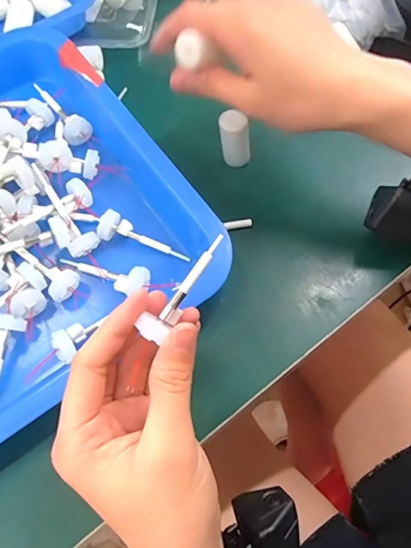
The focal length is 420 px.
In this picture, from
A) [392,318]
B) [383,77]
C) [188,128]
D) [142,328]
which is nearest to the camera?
[142,328]

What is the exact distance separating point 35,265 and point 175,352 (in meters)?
0.133

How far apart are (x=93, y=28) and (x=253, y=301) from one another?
0.306 metres

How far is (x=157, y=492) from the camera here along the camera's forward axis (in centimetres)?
17.1

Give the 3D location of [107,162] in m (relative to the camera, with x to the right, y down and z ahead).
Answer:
(-0.072, -0.082, 0.308)

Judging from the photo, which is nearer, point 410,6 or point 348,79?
point 348,79

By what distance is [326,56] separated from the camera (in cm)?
22.2

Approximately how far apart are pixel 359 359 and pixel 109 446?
35.4cm

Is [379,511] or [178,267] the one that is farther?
[379,511]

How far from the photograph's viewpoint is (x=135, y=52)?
14.72 inches

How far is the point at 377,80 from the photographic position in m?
0.217

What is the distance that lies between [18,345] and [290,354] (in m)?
0.167

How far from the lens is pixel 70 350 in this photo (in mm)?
249

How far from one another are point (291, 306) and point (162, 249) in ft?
0.311

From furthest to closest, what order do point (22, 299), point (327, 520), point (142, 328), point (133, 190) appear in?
1. point (327, 520)
2. point (133, 190)
3. point (22, 299)
4. point (142, 328)

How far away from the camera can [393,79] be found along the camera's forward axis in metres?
0.220

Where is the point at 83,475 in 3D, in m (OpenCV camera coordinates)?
(-0.052, 0.086, 0.178)

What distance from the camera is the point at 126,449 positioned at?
0.596ft

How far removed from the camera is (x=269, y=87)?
9.06 inches

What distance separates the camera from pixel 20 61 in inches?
12.99

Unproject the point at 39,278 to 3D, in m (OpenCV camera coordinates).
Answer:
(-0.105, 0.003, 0.267)

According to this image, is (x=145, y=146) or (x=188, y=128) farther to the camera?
(x=188, y=128)

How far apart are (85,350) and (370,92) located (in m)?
0.195
